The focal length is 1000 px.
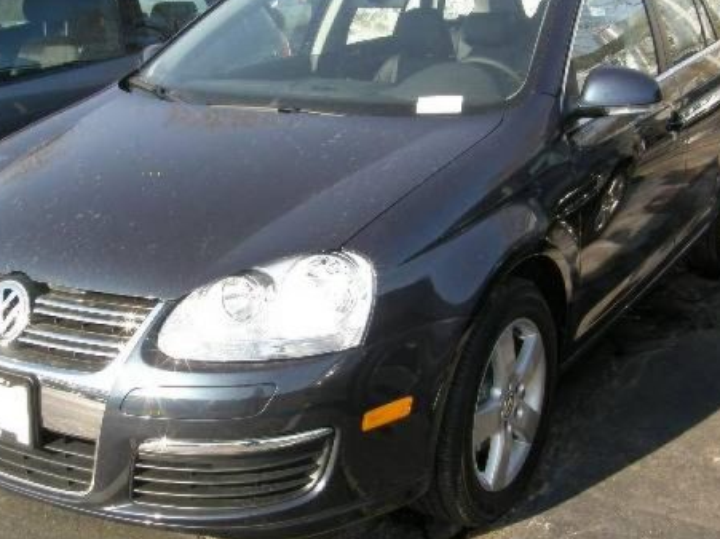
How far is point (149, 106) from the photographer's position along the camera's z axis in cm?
350

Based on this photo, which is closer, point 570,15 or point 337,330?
point 337,330

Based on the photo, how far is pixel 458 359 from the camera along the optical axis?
2.61 metres

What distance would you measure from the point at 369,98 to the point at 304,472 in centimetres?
140

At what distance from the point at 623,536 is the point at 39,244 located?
1.83 m

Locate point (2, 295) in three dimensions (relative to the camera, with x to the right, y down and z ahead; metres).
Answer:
(-0.91, 0.07, 2.53)

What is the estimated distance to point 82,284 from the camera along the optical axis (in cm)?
245

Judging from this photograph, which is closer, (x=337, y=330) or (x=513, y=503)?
(x=337, y=330)

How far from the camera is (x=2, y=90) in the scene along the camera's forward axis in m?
4.61

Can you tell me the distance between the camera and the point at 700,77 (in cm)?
431

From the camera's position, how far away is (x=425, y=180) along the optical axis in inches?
106

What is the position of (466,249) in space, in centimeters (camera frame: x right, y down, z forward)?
(28, -5, 263)

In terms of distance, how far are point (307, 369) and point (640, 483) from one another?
55.3 inches

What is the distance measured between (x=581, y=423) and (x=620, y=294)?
0.49m

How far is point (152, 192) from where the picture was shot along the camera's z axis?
2789 millimetres

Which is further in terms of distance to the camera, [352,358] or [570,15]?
[570,15]

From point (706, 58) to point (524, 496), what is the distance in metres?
2.38

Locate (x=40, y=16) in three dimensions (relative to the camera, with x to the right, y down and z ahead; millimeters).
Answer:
(-1590, -1260, 4913)

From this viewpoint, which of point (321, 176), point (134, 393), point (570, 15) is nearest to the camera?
point (134, 393)

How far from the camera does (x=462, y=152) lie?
9.31 feet

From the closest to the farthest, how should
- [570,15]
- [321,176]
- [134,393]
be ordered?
[134,393], [321,176], [570,15]

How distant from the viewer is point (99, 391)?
2.36m

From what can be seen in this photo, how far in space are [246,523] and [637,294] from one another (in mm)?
2073
